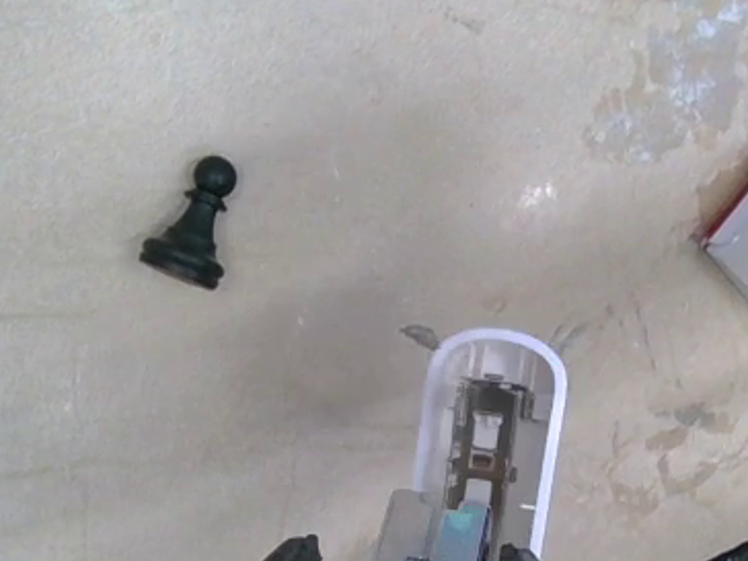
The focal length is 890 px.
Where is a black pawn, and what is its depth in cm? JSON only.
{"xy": [179, 251], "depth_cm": 21.8}
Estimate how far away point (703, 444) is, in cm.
34.4
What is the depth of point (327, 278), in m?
0.254
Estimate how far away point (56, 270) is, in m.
0.223
